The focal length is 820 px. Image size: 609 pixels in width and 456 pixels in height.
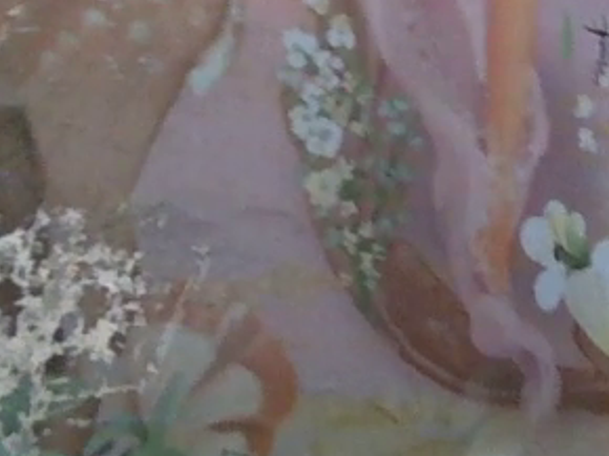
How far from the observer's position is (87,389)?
0.068 metres

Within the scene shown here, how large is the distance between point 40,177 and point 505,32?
5.4 cm

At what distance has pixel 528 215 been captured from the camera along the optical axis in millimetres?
94

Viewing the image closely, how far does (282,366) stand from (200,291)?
11 millimetres

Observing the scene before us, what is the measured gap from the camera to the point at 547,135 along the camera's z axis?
0.095 meters

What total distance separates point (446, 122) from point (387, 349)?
2.5 centimetres

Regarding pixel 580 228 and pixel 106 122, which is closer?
pixel 106 122

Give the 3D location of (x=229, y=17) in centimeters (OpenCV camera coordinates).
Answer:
(-0.7, -1.9, 7.2)

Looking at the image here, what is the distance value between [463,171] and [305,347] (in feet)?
0.087

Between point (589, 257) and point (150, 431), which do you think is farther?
point (589, 257)

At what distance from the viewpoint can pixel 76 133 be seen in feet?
0.217

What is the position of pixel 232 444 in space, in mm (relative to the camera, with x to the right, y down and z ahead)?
(-6, 19, 74)

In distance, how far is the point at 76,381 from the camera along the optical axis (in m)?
0.067

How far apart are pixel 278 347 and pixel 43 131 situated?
0.093ft

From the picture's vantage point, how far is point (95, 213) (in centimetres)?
6.7

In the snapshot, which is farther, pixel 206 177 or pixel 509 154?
pixel 509 154

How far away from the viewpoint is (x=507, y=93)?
0.091 m

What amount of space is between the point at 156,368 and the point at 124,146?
19 millimetres

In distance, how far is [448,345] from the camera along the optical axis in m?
0.087

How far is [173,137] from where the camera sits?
0.070m

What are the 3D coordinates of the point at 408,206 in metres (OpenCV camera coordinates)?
(0.011, -0.002, 0.084)
